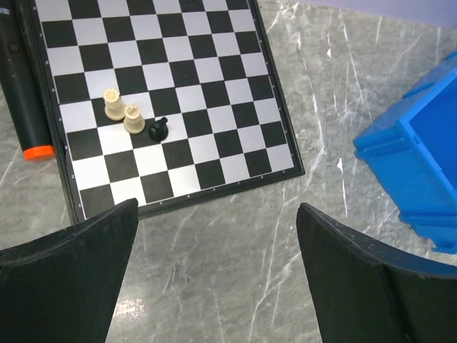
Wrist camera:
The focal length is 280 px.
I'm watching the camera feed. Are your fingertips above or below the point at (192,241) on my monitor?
above
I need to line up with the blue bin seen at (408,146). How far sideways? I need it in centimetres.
right by 24.7
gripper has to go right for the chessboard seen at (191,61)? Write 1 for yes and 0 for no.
0
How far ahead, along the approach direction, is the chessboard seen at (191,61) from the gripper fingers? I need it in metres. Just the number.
0.285
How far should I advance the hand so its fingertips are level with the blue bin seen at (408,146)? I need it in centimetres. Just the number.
18.6
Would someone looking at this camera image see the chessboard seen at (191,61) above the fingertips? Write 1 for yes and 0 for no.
1
